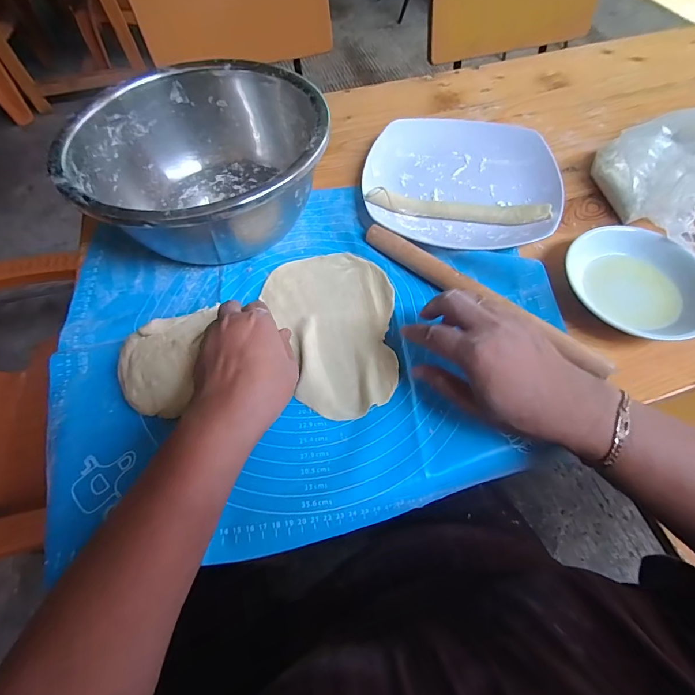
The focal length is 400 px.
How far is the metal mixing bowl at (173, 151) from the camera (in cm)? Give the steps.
Edges: (49, 154), (323, 154)
Actual size ~ 30.7 cm
Size in the image = 323 - 49 = 274 px
Depth = focal length * actual size / size in the image = 400 * 30.7 / 274 = 44.8 cm
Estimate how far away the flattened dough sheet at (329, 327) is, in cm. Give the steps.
Edges: (331, 254), (331, 420)
Actual size ~ 16.6 cm
Size in the image = 420 - 254 = 166 px
Depth = focal length * actual size / size in the image = 400 * 16.6 / 166 = 40.0 cm
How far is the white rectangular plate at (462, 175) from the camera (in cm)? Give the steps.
Edges: (361, 175), (564, 196)
Actual size ~ 25.3 cm
Size in the image = sqrt((564 - 361)**2 + (196 - 175)**2) = 204 px
Depth = focal length * actual size / size in the image = 400 * 25.3 / 204 = 49.6 cm
